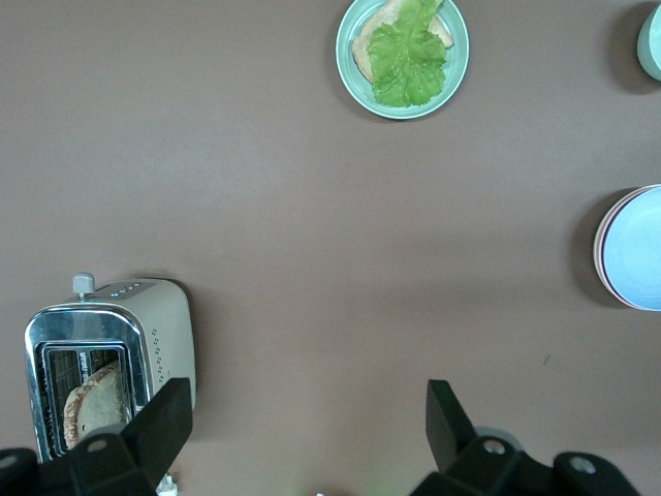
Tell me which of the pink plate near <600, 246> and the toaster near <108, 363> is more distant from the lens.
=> The pink plate.
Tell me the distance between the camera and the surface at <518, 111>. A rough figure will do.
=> Around 62 cm.
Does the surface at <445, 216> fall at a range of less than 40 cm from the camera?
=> Nope.
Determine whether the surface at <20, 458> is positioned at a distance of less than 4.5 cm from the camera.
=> Nope.
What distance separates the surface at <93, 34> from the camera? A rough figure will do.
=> Around 60 cm.
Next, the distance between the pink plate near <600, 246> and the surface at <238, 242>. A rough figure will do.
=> Around 58 cm.
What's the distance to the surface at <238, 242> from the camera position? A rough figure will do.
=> Around 65 cm.
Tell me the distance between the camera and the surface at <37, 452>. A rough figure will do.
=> Around 68 cm.
